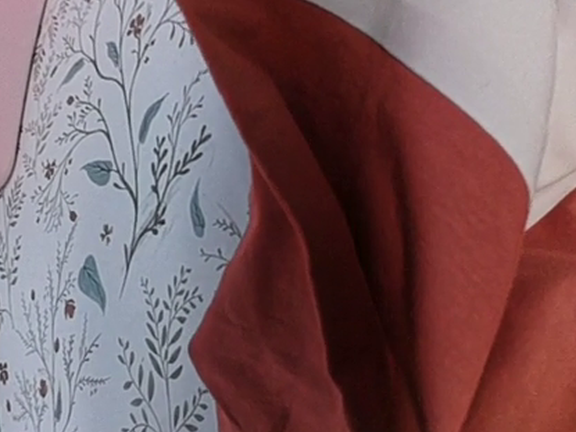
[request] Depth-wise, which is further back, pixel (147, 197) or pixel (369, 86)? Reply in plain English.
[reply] When pixel (147, 197) and pixel (369, 86) are compared by camera distance, the farther is pixel (147, 197).
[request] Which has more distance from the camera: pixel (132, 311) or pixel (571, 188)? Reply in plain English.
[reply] For pixel (571, 188) versus pixel (132, 311), the deeper object is pixel (132, 311).
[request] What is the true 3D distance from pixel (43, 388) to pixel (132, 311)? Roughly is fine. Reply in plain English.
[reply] Measured point to point, pixel (43, 388) and pixel (132, 311) are 96 mm apart.
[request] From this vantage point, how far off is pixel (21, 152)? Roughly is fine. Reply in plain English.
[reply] The photo places pixel (21, 152) at a depth of 309 mm.
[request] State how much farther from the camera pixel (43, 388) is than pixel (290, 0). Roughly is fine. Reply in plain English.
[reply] With pixel (290, 0) set to zero depth, pixel (43, 388) sits at 138 mm.
